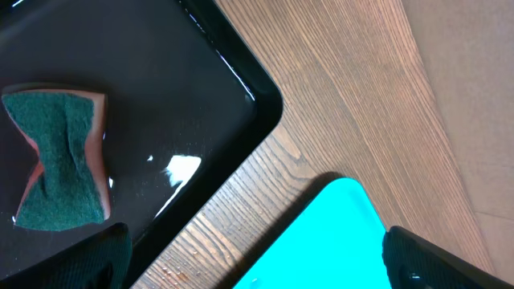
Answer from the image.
(1) Moving forward 200 millimeters along where it's aimed, does the hand stay short of the sponge near x=58, y=116? (yes/no)
Solution: No
(2) Determine, in the wrist camera frame, whether the TCP must shift up or down to point straight at the black tray near x=156, y=52.
Solution: up
(3) Vertically, in the tool's frame, how far is it from the tool tip's line to the light blue plate near x=324, y=255 in millimetres?
Solution: down: 202
(4) Where is the sponge near x=58, y=116 left-right relative to the gripper fingers, and how far in millimetres?
Solution: left: 123
(5) Teleop check — nudging the hand 90 millimeters forward, would it still be short of the light blue plate near x=324, y=255? (yes/no)
Solution: Yes
(6) Quick one: lateral offset from the jaws to the light blue plate near x=324, y=255 in millimetres?
Solution: right: 86
(7) Can you tell how far the black tray near x=156, y=52 is from the camera in millimetres? Leave out the unit.
Solution: 209
